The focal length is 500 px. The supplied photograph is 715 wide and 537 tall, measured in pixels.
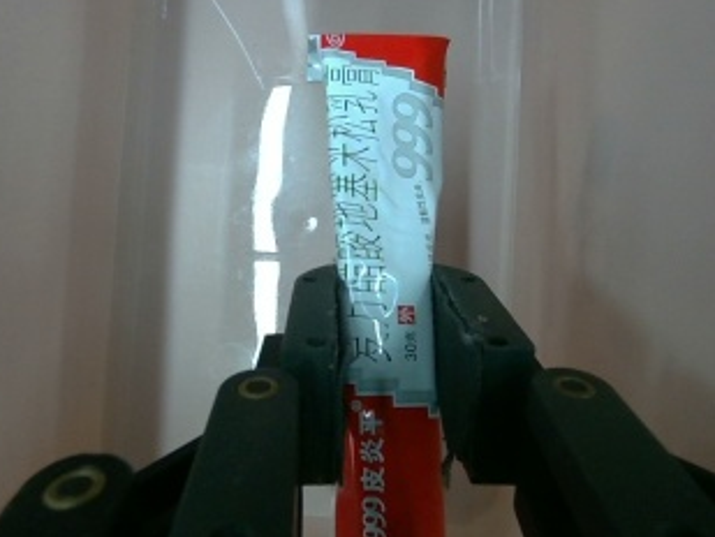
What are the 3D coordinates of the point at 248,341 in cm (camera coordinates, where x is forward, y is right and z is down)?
(18.2, -4.0, 2.6)

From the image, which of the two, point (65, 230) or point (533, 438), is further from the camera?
point (65, 230)

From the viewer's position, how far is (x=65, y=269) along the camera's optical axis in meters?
0.162

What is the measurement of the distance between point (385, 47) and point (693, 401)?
15.9 cm

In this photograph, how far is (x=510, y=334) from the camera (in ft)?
0.259

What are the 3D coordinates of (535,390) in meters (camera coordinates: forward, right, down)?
(0.069, 0.024, 0.017)

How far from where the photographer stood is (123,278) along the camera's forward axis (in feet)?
0.604

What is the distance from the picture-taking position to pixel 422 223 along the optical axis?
0.312 feet

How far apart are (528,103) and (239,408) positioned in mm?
159

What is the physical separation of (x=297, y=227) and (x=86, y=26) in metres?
0.099

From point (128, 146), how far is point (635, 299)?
0.192 meters

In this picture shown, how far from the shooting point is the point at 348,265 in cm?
9.5

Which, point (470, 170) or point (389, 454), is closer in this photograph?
point (389, 454)

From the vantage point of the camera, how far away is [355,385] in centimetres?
9.1

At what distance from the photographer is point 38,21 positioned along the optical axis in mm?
146

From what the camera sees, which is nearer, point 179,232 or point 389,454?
point 389,454

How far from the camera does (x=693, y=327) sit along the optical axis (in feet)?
0.569

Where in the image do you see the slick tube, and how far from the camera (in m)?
(380,167), 0.094 m
